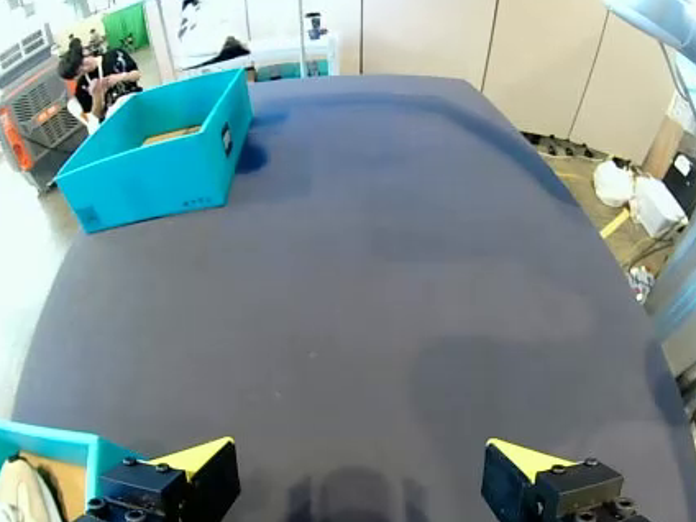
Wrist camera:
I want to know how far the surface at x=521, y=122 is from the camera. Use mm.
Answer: The camera is 2186 millimetres from the surface at x=521, y=122.
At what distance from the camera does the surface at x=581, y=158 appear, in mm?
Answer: The camera is 2276 millimetres from the surface at x=581, y=158.
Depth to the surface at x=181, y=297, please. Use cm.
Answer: It's about 42.2 centimetres away.
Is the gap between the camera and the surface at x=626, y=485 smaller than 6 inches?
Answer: no
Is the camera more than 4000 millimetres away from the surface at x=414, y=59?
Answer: no
